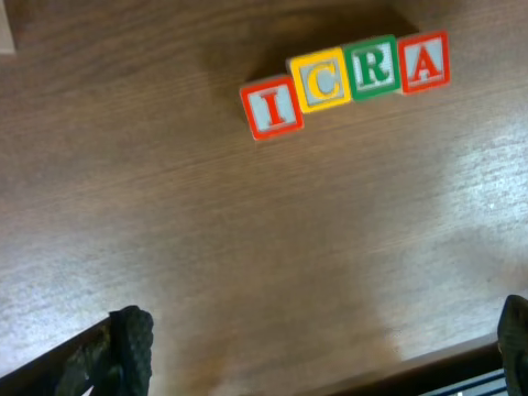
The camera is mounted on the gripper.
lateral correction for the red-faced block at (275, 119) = left
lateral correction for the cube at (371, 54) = right
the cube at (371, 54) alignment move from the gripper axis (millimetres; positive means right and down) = (32, -57)
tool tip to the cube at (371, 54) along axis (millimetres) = 141
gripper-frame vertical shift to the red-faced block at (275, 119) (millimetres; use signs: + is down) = -23
